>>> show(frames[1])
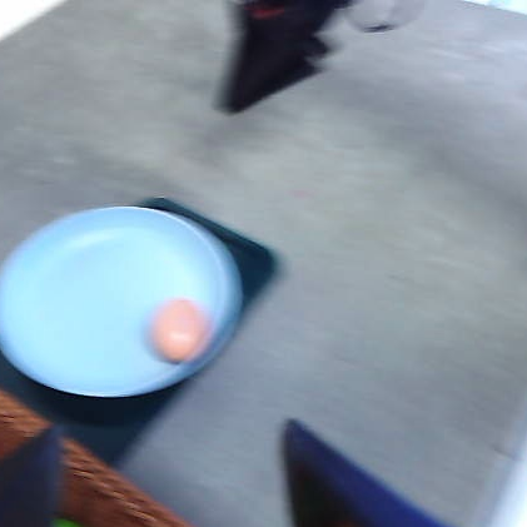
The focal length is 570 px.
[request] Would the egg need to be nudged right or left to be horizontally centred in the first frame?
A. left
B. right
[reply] B.
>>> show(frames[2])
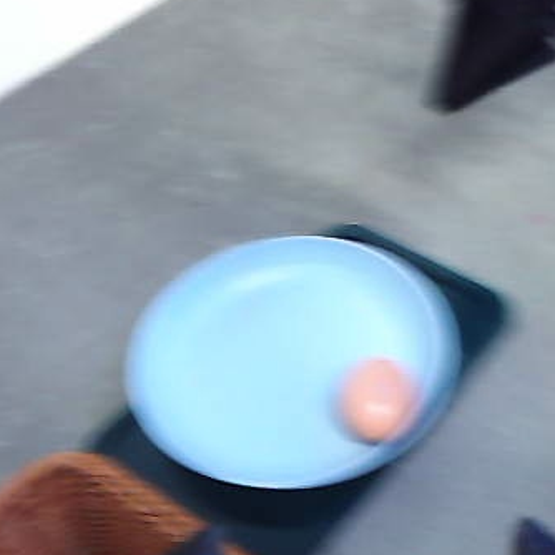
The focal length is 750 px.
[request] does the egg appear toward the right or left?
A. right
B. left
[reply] A.
